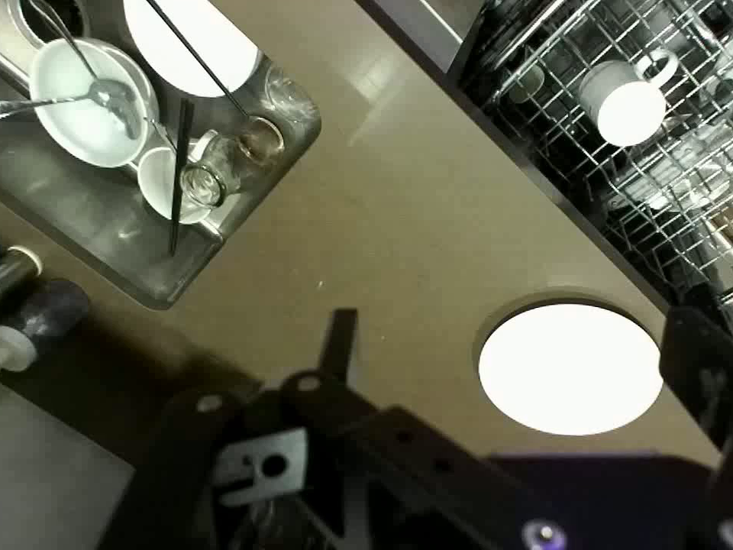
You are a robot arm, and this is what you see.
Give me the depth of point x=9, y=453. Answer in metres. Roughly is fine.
0.73
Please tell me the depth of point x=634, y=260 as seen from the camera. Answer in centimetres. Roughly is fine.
87
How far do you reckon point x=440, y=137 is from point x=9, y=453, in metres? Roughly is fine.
0.65
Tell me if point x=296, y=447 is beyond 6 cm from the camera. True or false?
true
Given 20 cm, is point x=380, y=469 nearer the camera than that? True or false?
true
